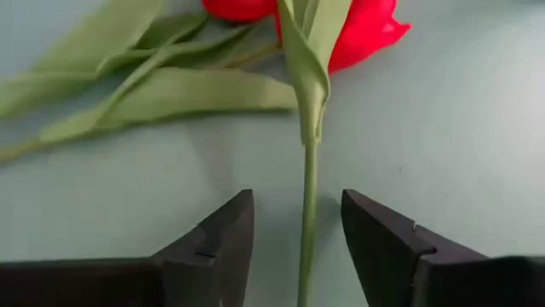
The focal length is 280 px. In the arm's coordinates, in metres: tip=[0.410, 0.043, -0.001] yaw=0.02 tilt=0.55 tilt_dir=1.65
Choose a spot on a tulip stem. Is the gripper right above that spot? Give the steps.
Tulip stem: pixel (307, 212)
Spot straight below the gripper: (305, 200)
Error right in the picture: about 0.001 m
Error up in the picture: about -0.005 m
Picture right, in the arm's axes = (cos(yaw), sin(yaw)) = (cos(0.02), sin(0.02)) = (1.000, 0.020)
Picture up, in the arm's axes = (-sin(yaw), cos(yaw)) = (-0.020, 1.000)
Move = error right * picture right + error up * picture up = 0.001 * (1.000, 0.020) + (-0.005) * (-0.020, 1.000) = (0.001, -0.005) m
Target = tip + move = (0.410, 0.043) + (0.001, -0.005) = (0.411, 0.038) m
Length of the move = sqrt(0.001^2 + (-0.005)^2) = 0.005 m
Lined up (within 0.02 m)? 0.005 < 0.02, so yes
